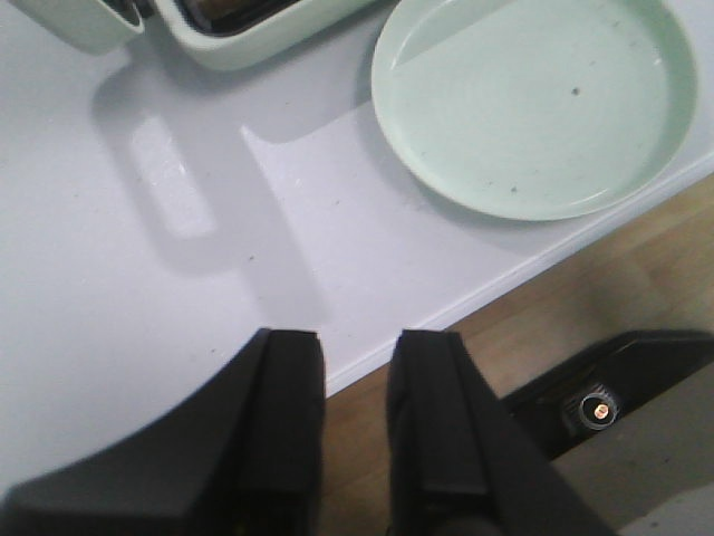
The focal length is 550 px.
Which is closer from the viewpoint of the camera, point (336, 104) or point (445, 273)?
point (445, 273)

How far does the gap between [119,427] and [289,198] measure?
0.542ft

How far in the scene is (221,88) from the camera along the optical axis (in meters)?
0.37

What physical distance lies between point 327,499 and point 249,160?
0.84 metres

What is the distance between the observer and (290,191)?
343 mm

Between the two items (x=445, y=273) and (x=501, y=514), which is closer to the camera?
(x=501, y=514)

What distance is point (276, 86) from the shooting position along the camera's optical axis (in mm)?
364

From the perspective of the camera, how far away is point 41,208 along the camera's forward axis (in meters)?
0.36

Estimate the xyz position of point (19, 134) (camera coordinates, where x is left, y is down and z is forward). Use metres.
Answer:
(0.231, -0.074, 0.377)

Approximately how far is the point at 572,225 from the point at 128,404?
0.28 meters

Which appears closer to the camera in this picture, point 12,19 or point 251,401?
point 251,401

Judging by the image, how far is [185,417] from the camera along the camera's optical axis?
0.08m

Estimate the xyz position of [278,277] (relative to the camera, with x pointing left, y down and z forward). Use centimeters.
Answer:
(4.8, 2.1, 32.9)

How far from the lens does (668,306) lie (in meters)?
1.03

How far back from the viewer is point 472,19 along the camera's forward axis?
353 mm

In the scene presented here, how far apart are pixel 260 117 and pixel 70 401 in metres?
0.21

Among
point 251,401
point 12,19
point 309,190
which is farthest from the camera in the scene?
point 12,19

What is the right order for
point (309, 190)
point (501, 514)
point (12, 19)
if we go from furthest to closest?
point (12, 19), point (309, 190), point (501, 514)

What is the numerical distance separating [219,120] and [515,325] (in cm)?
83.2

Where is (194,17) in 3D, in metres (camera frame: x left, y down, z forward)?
(0.094, -0.130, 0.317)

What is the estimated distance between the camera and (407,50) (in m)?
0.35

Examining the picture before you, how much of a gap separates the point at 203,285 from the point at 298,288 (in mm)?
59

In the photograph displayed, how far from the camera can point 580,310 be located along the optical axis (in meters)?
1.05
